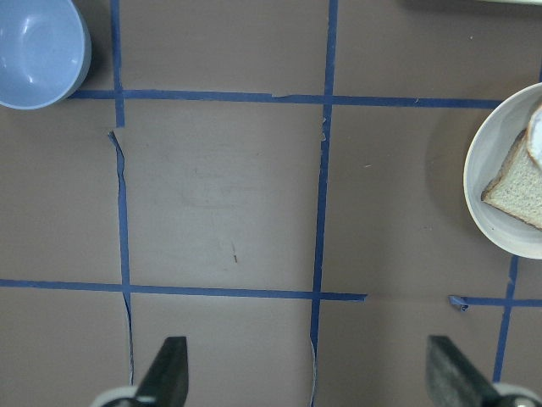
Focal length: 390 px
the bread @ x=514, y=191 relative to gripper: Right 0.259 metres, up 0.041 metres and forward 0.294 metres.
